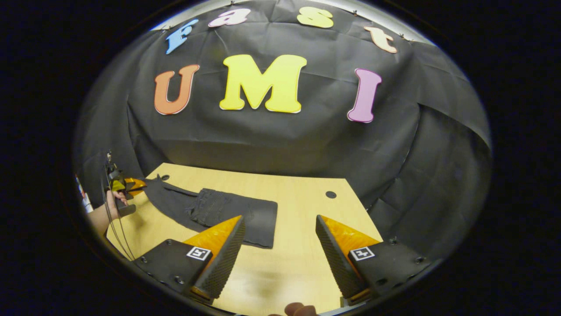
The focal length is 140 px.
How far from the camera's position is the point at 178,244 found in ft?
0.205

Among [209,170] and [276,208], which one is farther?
[209,170]

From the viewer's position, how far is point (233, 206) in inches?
18.42

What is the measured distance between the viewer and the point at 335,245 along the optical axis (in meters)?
0.083

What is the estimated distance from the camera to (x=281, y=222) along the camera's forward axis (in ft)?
1.505

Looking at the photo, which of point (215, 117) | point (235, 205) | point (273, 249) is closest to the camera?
point (273, 249)

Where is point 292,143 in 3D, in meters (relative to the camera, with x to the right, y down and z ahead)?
(0.051, -0.097, 0.653)

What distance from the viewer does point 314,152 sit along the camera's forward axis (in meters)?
0.675

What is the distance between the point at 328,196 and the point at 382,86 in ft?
2.238

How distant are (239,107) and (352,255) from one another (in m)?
0.670

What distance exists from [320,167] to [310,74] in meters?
0.524

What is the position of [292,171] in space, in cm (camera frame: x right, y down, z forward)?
(6.2, 6.2, 73.7)

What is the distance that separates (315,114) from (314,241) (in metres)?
0.573

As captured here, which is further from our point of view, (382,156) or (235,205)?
(382,156)

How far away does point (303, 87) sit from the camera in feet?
1.736

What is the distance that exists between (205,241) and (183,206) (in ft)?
1.621

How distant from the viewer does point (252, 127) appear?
24.53 inches

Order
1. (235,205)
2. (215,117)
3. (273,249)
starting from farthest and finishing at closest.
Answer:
(215,117), (235,205), (273,249)

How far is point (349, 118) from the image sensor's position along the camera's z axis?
57.2 centimetres

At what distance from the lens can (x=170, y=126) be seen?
0.626m

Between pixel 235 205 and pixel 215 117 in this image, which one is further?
pixel 215 117

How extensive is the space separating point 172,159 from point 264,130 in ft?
2.178

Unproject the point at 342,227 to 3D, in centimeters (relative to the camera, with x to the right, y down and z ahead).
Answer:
(5.7, 7.0, 10.9)
